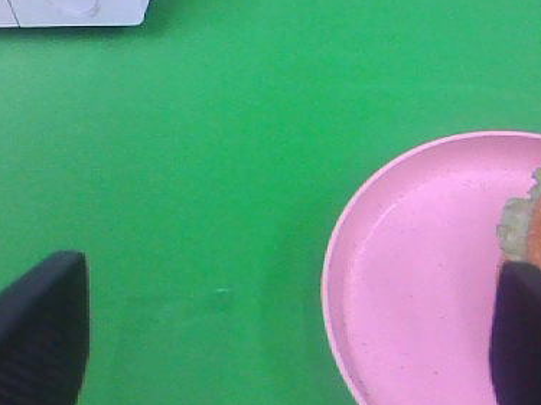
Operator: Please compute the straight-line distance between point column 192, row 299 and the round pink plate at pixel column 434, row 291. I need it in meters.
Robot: 0.118 m
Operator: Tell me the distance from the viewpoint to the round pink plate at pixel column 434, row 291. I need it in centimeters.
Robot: 34.2 cm
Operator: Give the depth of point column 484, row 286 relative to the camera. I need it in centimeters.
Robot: 34.2 cm
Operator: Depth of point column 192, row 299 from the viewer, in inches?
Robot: 14.4 in
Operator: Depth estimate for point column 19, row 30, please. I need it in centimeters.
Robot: 50.4 cm
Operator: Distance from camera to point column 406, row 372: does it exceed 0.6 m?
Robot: No
